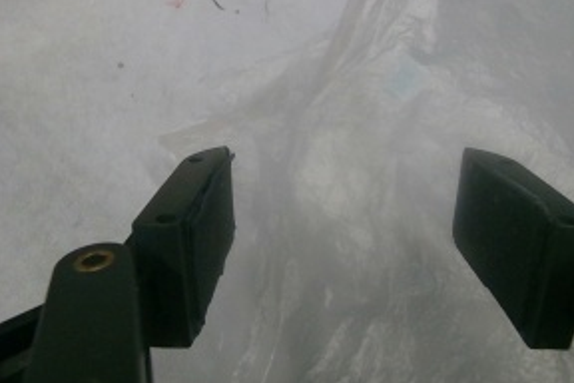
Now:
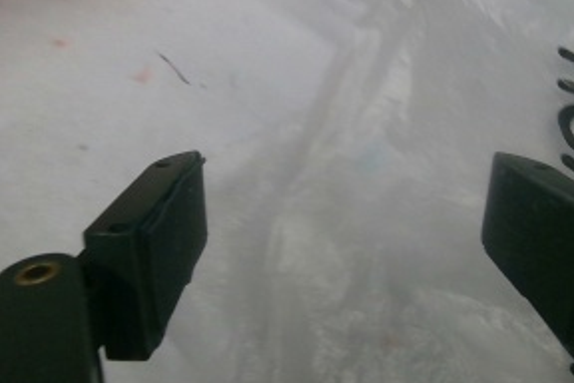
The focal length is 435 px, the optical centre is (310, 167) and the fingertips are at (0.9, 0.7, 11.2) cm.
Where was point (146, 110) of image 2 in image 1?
[181, 33]
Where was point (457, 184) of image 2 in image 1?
[480, 96]
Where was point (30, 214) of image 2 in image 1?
[71, 122]
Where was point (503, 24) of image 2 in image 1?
out of view
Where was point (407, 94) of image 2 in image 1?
[432, 13]
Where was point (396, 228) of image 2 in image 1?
[419, 138]
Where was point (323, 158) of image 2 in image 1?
[347, 72]
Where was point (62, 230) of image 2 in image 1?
[102, 137]
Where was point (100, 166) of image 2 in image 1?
[137, 82]
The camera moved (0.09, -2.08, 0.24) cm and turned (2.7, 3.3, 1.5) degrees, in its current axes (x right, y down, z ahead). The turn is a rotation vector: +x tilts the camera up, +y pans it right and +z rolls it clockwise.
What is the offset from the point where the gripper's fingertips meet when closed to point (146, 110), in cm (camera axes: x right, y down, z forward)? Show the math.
Match in image 1: (181, 33)
Lens distortion: small
With the camera's turn undone = (181, 33) rotated by (-2.7, -3.3, -1.5) degrees = (152, 57)
Parallax in y = 57 - 110 = -53 px
Pixels from centre = 57 - 167 = -110 px
Depth = (focal length * move down - pixels from centre * move ahead) / parallax = (435 * (-2.08) - (-110) * 0.24) / (-53) = (-904.8 - (-26.4)) / (-53) = -878.4 / (-53) = 16.6 cm
Right of the camera = (x - centre x) * depth / focal length = (146 - 310) * 16.6 / 435 = -6.3 cm
Down from the camera = (y - centre y) * depth / focal length = (110 - 167) * 16.6 / 435 = -2.2 cm
Offset = (right, down, depth) - fingertips = (-6.3, -2.2, 16.6) - (0.9, 0.7, 11.2) = (-7.2, -2.9, 5.4) cm
Between the fingers? no
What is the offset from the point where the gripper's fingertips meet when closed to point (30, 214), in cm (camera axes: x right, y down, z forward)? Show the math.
Match in image 1: (71, 122)
Lens distortion: small
With the camera's turn undone = (71, 122) rotated by (-2.7, -3.3, -1.5) degrees = (37, 148)
Parallax in y = 148 - 214 = -66 px
Pixels from centre = 148 - 167 = -19 px
Depth = (focal length * move down - pixels from centre * move ahead) / parallax = (435 * (-2.08) - (-19) * 0.24) / (-66) = (-904.8 - (-4.56)) / (-66) = -900.24 / (-66) = 13.6 cm
Right of the camera = (x - centre x) * depth / focal length = (30 - 310) * 13.6 / 435 = -8.8 cm
Down from the camera = (y - centre y) * depth / focal length = (214 - 167) * 13.6 / 435 = 1.5 cm
Offset = (right, down, depth) - fingertips = (-8.8, 1.5, 13.6) - (0.9, 0.7, 11.2) = (-9.7, 0.8, 2.4) cm
Between the fingers? no
